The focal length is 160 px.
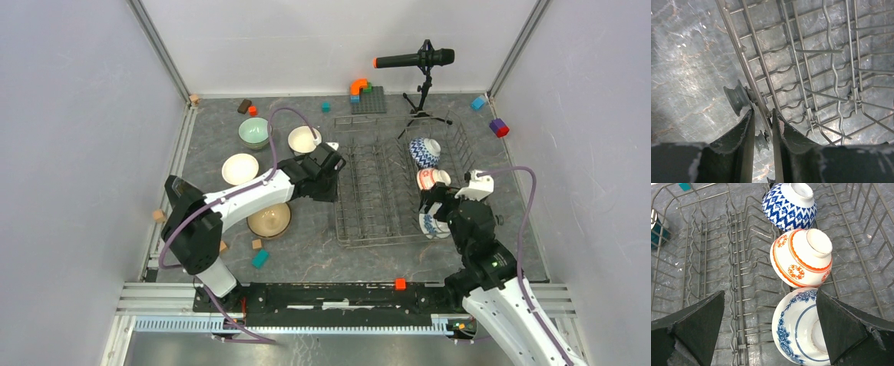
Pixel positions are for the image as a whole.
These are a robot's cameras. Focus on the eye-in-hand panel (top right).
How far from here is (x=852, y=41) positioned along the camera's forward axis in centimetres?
24.6

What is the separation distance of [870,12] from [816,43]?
90 millimetres

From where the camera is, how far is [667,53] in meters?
0.18

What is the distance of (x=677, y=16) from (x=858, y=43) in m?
0.24

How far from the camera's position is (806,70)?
24.2cm

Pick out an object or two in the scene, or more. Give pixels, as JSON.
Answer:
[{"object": "rack wheel", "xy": [736, 100]}, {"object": "rim wire", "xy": [735, 42]}]

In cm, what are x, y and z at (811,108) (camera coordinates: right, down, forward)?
(6.2, 2.8, 26.8)

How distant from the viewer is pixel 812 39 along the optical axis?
22.8 centimetres

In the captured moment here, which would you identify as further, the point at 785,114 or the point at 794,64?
the point at 785,114

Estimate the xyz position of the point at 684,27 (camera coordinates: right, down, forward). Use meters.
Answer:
(-0.098, -0.071, 0.179)

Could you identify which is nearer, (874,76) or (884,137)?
(874,76)

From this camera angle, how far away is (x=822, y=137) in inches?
11.71

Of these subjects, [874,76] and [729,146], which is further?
[874,76]

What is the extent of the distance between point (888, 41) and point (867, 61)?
45mm

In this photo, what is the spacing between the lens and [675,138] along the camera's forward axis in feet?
0.72

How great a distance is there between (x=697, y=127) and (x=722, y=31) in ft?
0.43

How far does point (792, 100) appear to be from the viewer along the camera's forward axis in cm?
25.3

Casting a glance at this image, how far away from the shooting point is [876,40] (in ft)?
0.85
